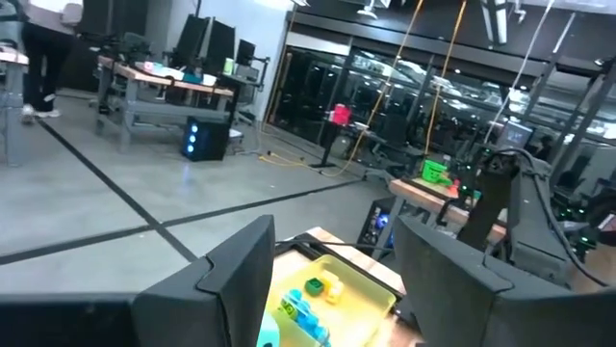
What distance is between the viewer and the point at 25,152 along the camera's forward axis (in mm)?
2693

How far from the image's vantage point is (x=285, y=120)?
19.652 feet

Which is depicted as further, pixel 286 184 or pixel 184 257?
pixel 286 184

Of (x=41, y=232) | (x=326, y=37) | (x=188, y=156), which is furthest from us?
(x=326, y=37)

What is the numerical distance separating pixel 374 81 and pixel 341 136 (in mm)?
1063

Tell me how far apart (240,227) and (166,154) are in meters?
1.670

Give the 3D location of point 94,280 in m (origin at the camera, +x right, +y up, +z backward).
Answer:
(-1.125, -0.545, -1.616)

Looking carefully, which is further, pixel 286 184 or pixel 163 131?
pixel 163 131

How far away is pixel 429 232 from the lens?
88mm

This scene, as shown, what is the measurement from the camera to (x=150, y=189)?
2.766 metres

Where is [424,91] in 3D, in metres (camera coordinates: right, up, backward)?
(1.767, 1.312, -4.780)

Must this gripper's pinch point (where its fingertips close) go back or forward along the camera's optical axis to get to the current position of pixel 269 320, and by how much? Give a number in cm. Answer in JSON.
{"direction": "forward", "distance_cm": 35.9}

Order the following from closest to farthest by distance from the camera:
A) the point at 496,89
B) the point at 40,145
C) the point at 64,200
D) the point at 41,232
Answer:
the point at 41,232
the point at 64,200
the point at 40,145
the point at 496,89

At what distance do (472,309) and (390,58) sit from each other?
17.740 ft

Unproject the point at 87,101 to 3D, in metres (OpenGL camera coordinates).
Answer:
(-3.418, 1.147, -4.739)

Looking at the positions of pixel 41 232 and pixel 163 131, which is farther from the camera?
pixel 163 131

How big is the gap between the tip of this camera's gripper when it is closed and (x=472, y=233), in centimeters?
58.5

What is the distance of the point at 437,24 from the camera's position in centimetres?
456.7

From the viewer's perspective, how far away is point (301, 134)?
5886 mm

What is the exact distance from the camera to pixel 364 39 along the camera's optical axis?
201.63 inches

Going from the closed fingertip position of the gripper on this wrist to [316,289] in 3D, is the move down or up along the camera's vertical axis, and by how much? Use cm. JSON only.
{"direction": "down", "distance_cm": 23.1}

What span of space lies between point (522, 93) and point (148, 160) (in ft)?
15.732

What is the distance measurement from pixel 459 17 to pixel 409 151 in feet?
6.618

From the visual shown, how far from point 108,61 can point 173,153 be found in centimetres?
119.4

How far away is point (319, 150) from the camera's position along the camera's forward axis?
5.854 meters

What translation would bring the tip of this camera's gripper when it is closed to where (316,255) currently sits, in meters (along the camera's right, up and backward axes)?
(0.007, -0.194, -0.729)

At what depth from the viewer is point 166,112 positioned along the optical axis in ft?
11.509
